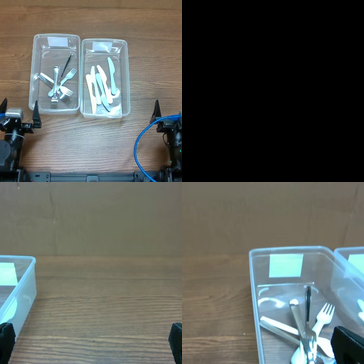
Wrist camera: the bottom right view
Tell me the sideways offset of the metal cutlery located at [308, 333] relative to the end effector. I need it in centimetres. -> Taken left-right from the claw, the metal cutlery located at [308, 333] is located 9.6 centimetres right.
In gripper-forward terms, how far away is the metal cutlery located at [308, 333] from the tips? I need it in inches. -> Ignoring sideways offset, the metal cutlery located at [308, 333] is ahead of the fingertips along the gripper's axis by 5.4 inches.
